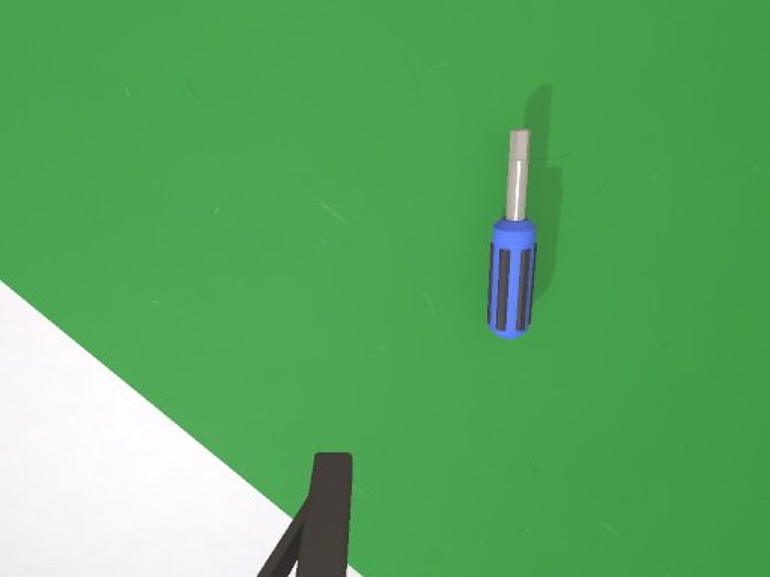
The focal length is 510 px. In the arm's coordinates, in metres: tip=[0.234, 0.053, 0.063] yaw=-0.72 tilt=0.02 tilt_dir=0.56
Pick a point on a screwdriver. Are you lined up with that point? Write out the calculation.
Screwdriver: at (513, 251)
Spot straight below the gripper: (471, 257)
Gap right in the picture ≈ 0.013 m
Gap up in the picture ≈ 0.008 m
Picture right, in the arm's axes = (cos(yaw), sin(yaw)) = (cos(-0.72), sin(-0.72)) = (0.752, -0.659)
Picture up, in the arm's axes = (-sin(yaw), cos(yaw)) = (0.659, 0.752)
Move = gap right · picture right + gap up · picture up = 0.013 · (0.752, -0.659) + 0.008 · (0.659, 0.752) = (0.015, -0.003) m
New position = tip + move = (0.234, 0.053) + (0.015, -0.003) = (0.249, 0.050) m
Distance to move = √(0.015² + (-0.003)²) = 0.015 m
Lined up (within 0.02 m)? 0.015 < 0.02, so yes
